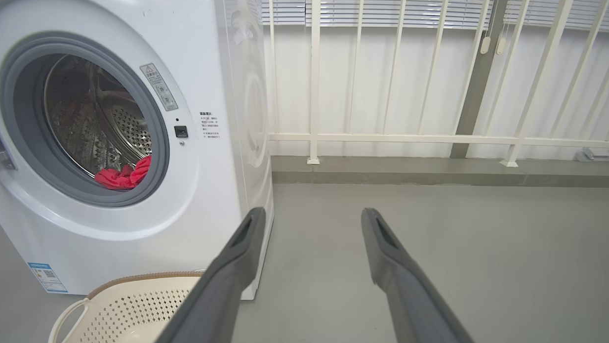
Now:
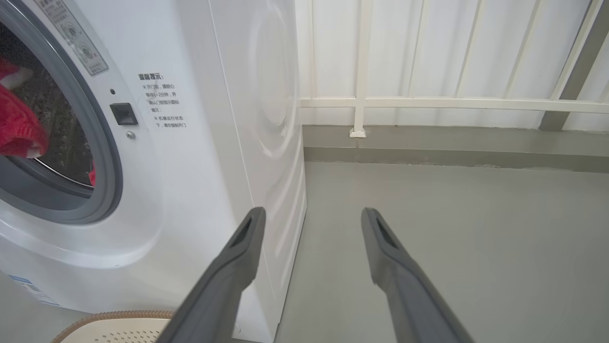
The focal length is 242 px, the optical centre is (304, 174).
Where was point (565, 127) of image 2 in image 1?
[468, 155]
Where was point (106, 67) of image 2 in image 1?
[177, 107]
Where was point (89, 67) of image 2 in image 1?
[166, 107]
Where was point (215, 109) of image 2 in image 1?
[232, 129]
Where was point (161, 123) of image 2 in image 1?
[206, 135]
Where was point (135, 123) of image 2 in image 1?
[186, 136]
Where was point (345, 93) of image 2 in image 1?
[302, 130]
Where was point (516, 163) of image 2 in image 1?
[430, 181]
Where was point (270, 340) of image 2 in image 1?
[251, 298]
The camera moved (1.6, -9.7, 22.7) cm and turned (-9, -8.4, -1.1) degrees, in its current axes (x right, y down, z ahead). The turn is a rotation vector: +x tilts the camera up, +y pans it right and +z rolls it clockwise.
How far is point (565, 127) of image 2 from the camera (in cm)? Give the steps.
Same point in image 1: (468, 155)
Lens distortion: too large to triangulate
Depth ≈ 100.6 cm
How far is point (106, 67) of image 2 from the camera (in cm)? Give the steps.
Same point in image 1: (177, 107)
Lens distortion: small
Corrected for the turn = (177, 107) rotated by (9, 8.4, 1.1) degrees = (215, 68)
Shift in x = 215 − 106 = 109 px
Pixels from centre = 215 − 304 = -89 px
Depth = (focal length × move right − pixels from centre × move ahead) / shift = (242 × 1.6 − (-89) × 22.7) / 109 = (387.2 − (-2020.3)) / 109 = 2407.5 / 109 = 22.1 cm
